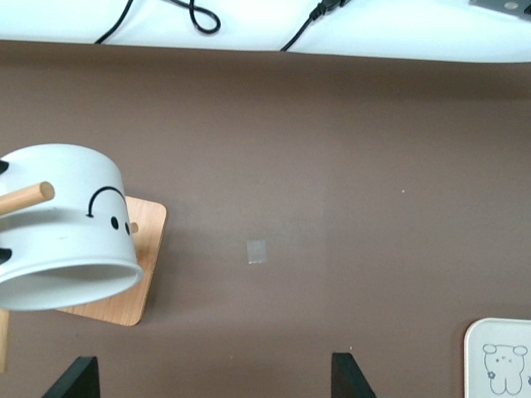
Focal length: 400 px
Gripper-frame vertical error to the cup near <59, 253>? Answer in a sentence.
Shift 1.4 inches up to line up.
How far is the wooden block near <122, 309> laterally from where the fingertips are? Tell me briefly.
Something like 5.6 inches left.
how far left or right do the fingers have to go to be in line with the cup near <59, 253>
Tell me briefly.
Just about 3.6 inches left.
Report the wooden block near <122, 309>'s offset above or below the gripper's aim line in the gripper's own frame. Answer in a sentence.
Move 3.4 inches down.
